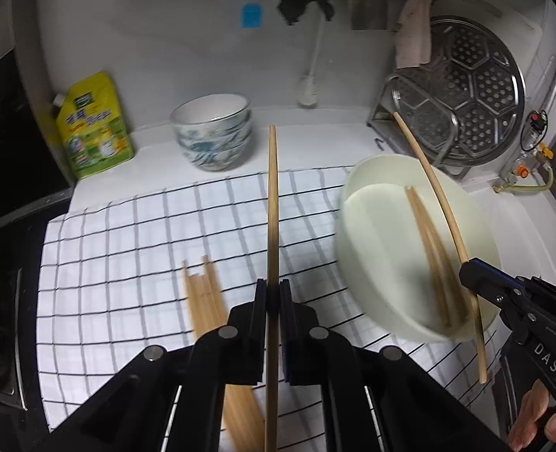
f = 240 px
Input: Distance from camera: which is greater, the spot at pixel (108,279) or the spot at pixel (236,351)?
Output: the spot at pixel (108,279)
Input: What's the camera depth reading for the spot at pixel (170,212) (centimetres)?
Output: 30.8 centimeters
Input: I want to know how far the spot at pixel (300,227) is from the camera. I need it in centimetres.
Output: 33.1 centimeters
Input: Please tell me the depth of the spot at pixel (188,254) as seen from the camera. I need it in centimetres.
Output: 28.5 centimeters
Input: Check whether the distance from the camera to the spot at pixel (111,129) is below 60 centimeters. (Y/N)
Output: Y
Input: Given 40 centimeters, is the spot at pixel (310,271) nearer the camera than that? (Y/N)
Output: Y
Input: From the spot at pixel (108,279), how far is the spot at pixel (236,351) (centimetres)?
Output: 26.7 centimeters
Input: Between the spot at pixel (170,212) and the spot at pixel (310,271), how far is it (centimetres)?
Output: 20.5 centimeters
